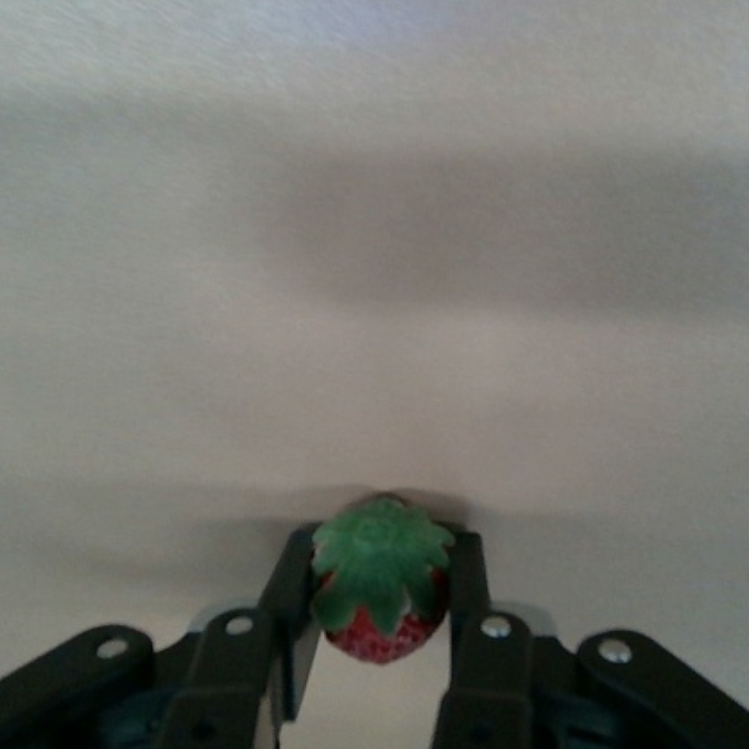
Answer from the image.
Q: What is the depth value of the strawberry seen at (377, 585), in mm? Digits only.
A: 136
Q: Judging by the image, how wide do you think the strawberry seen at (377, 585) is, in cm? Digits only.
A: 2.8
